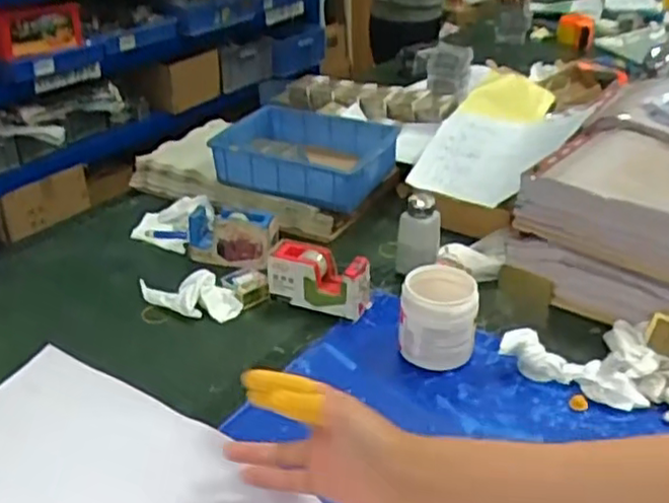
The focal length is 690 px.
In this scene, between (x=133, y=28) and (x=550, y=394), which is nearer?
(x=550, y=394)

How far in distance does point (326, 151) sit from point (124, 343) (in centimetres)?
51.0

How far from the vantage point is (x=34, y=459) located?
519 millimetres

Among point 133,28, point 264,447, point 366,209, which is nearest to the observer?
point 264,447

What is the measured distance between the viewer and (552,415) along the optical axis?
0.811 meters

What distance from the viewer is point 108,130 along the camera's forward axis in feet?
7.227

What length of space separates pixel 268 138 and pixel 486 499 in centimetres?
91.2

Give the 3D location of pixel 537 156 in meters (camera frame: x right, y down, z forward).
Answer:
(0.344, -0.160, 1.162)

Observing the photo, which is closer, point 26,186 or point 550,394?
point 550,394

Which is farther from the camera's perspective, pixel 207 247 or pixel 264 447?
pixel 207 247

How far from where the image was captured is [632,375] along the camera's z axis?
83.0 cm

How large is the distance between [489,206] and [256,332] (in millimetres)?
457

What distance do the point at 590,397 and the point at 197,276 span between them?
1.777 feet

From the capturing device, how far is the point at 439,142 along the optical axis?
1.217 m

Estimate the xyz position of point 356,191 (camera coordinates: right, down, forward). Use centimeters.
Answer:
(3.7, -10.2, 115.8)

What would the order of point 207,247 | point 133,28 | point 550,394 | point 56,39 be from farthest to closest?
1. point 133,28
2. point 56,39
3. point 207,247
4. point 550,394

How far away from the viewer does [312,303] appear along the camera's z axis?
966mm

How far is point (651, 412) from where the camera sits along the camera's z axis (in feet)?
2.674

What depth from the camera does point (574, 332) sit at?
0.975 metres

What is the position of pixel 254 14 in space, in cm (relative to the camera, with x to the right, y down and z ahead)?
(-27.8, -82.8, 240.5)

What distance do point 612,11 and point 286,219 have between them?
2002mm

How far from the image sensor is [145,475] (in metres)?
0.527

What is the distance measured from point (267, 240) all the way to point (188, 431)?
0.513m
